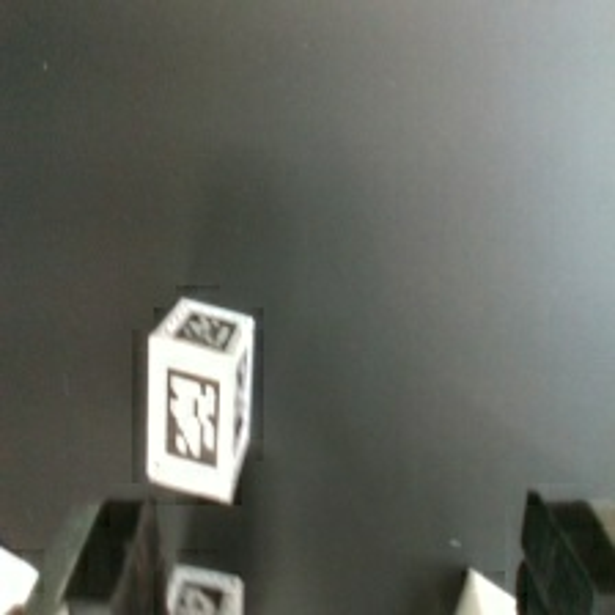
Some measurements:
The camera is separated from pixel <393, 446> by 18 centimetres.
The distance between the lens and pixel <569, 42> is 15 centimetres.
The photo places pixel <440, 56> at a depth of 16 centimetres.
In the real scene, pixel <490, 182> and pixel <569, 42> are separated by 4 centimetres, point to point.
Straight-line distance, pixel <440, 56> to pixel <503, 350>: 7 centimetres.
